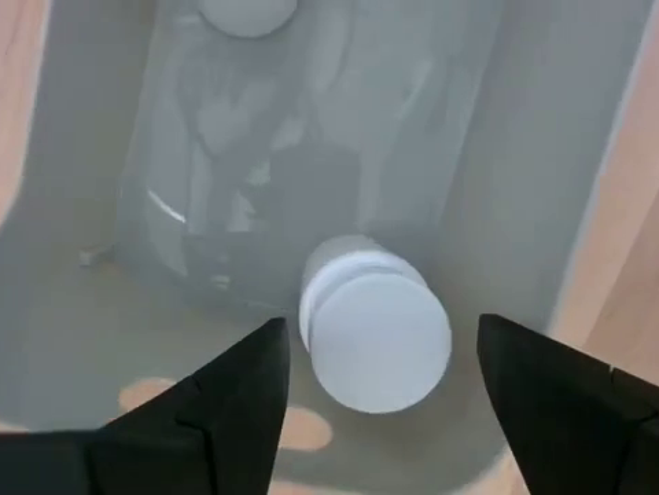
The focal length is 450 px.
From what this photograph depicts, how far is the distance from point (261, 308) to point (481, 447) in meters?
0.096

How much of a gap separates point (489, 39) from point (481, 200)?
0.063 m

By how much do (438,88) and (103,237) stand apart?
13.5cm

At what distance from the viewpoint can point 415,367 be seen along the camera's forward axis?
10.0 cm

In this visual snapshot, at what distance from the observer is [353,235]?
17.3cm

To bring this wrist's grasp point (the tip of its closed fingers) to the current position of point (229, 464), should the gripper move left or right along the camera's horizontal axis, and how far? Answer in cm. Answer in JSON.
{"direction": "left", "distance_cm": 2.7}

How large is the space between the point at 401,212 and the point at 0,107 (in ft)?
0.492

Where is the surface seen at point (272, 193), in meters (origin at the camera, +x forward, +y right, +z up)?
(0.170, -0.021, 0.021)

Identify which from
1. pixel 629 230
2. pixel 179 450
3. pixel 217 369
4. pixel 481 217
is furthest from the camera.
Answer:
pixel 629 230

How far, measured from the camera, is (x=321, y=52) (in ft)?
0.536

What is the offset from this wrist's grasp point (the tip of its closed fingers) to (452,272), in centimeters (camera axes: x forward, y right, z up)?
(5.2, 3.2, 1.1)

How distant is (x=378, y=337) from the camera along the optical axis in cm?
9.9

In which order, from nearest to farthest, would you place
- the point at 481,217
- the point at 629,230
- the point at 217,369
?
the point at 217,369 → the point at 481,217 → the point at 629,230

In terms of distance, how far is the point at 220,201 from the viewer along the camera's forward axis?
6.66 inches

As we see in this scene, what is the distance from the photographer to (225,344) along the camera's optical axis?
15.7 centimetres

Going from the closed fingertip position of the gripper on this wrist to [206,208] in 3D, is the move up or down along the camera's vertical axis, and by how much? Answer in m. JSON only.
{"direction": "up", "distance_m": 0.035}

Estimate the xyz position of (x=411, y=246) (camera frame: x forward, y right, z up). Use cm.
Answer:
(17.6, 3.2, 0.0)

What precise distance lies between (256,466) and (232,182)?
113 mm

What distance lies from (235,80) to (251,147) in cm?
2.5

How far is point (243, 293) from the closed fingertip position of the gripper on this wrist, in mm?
79

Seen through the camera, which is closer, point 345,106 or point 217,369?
point 217,369

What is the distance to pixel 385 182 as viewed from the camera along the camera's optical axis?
0.172 m

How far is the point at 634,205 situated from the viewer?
17.9 centimetres

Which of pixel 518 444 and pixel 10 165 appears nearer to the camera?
pixel 518 444

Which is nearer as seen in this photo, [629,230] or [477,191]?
[477,191]

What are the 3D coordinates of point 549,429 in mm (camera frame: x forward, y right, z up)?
(74, 38, -31)

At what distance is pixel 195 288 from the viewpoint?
17.2cm
